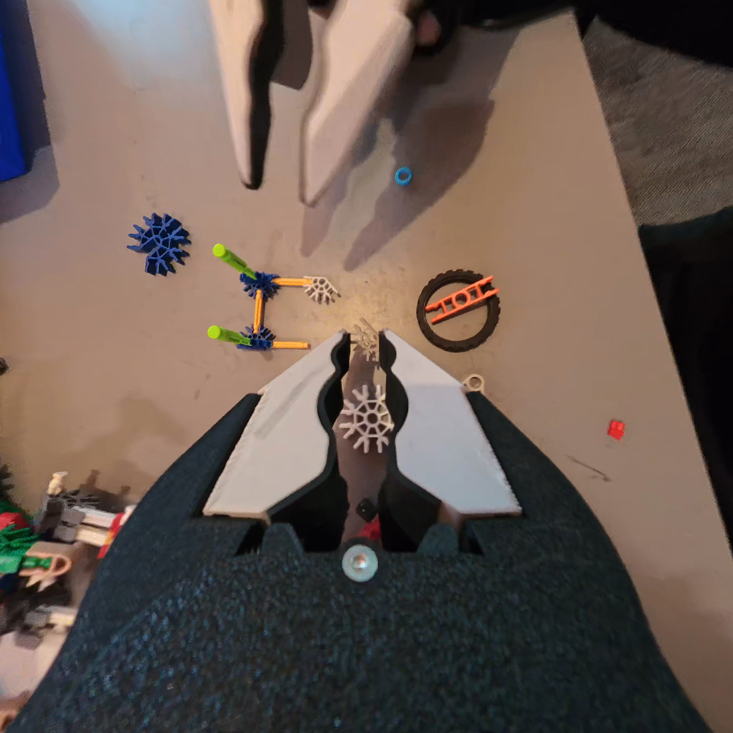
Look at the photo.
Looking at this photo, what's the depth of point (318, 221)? 18.5 centimetres
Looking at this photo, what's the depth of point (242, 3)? 10.1 centimetres
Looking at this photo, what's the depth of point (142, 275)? 19.5 centimetres
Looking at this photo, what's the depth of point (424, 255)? 17.8 centimetres
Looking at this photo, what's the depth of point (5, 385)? 20.0 centimetres
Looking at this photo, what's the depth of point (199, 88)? 19.7 centimetres
